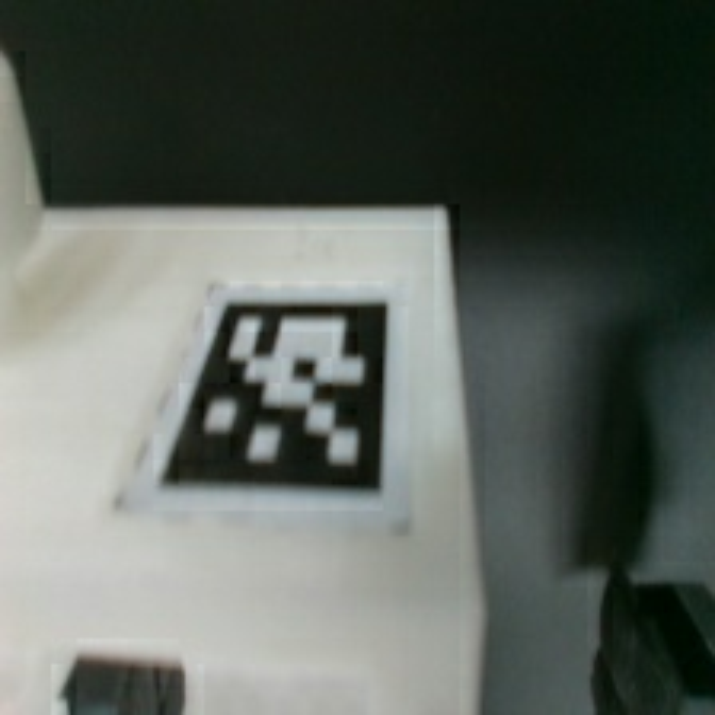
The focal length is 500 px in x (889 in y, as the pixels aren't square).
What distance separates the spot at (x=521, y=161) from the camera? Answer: about 0.071 meters
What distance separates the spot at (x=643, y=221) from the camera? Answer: about 0.073 meters
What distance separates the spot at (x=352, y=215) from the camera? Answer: about 0.074 meters
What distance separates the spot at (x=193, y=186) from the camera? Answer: about 0.076 meters
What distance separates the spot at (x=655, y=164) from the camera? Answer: about 0.070 meters
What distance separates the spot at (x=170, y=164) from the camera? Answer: about 0.075 meters
